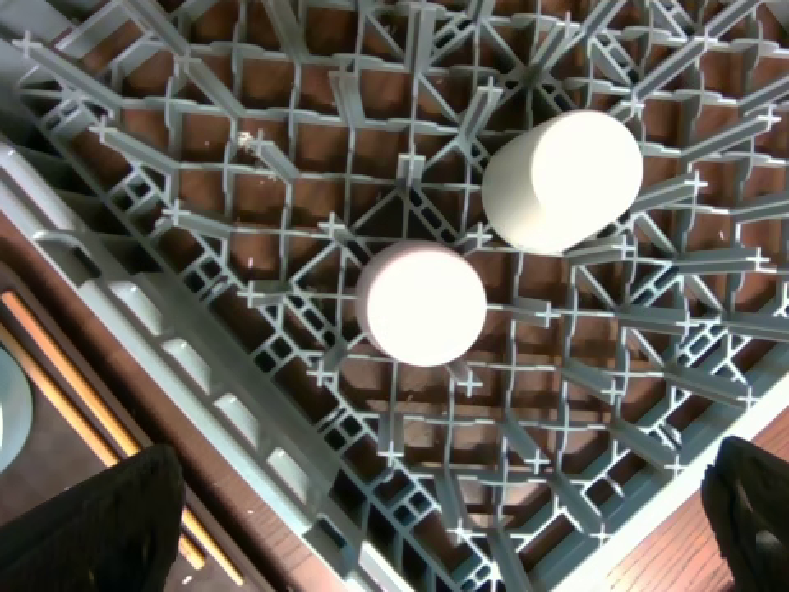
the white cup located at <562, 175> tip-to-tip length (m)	0.088
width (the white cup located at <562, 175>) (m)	0.061
